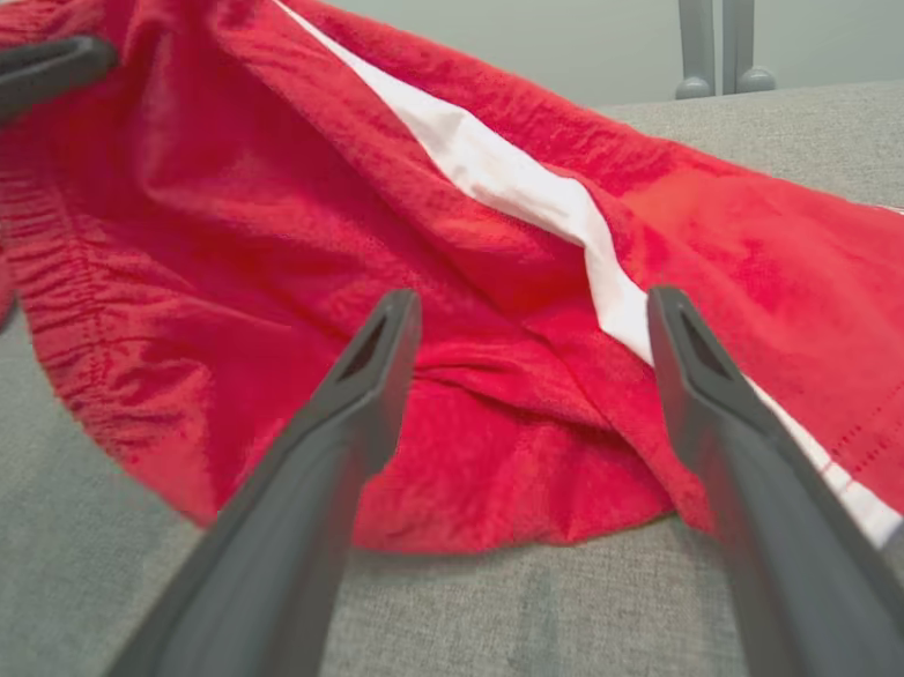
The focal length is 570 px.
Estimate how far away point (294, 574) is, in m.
0.061
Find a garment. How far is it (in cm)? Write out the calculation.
Location: (491, 306)
Endpoints: (441, 553), (582, 107)
Apparent size = sqrt((582 - 441)^2 + (553 - 107)^2) = 468 px
Physical size: about 15.8 cm
Distance = focal length * physical size / apparent size = 570 * 15.8 / 468 = 19.2 cm
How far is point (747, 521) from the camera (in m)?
0.068
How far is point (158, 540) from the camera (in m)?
0.204
